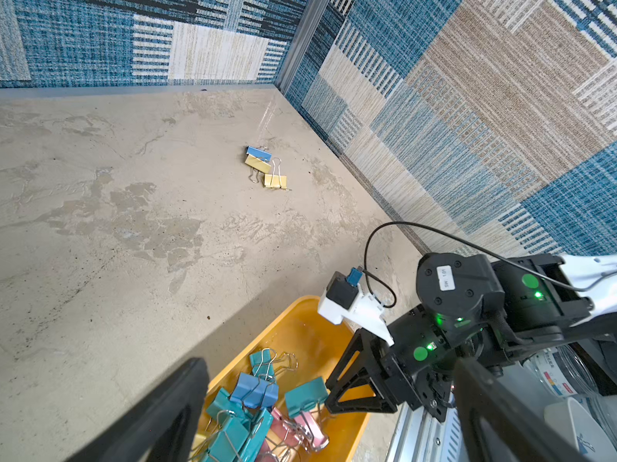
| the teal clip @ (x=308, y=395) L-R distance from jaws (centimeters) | 3.1 left |
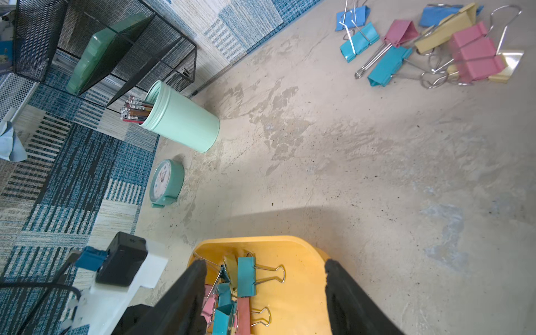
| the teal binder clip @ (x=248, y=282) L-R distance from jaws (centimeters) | 2.7 left |
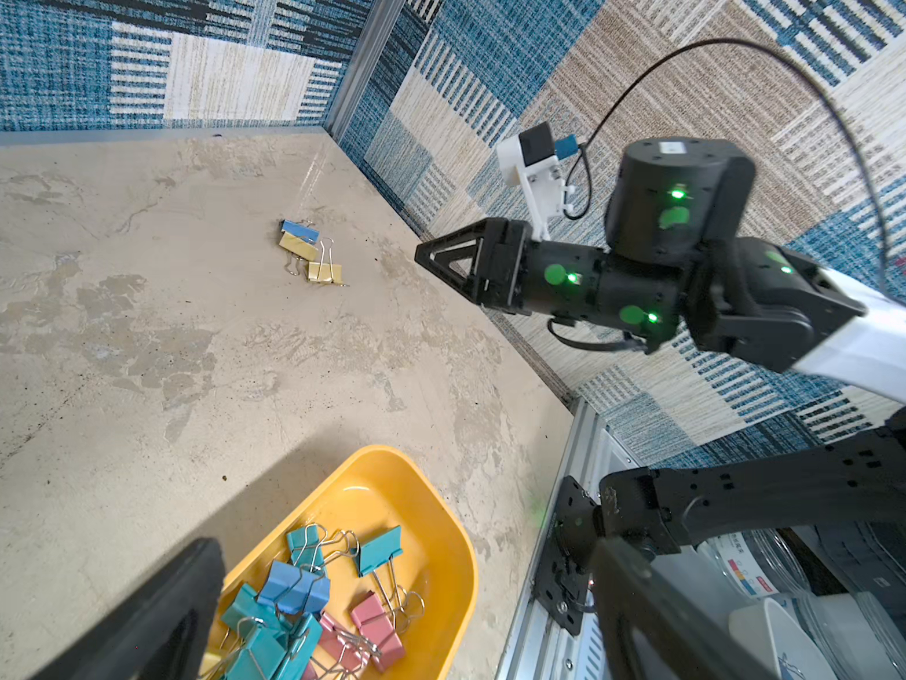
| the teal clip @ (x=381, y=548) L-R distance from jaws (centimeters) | 2.9 left |
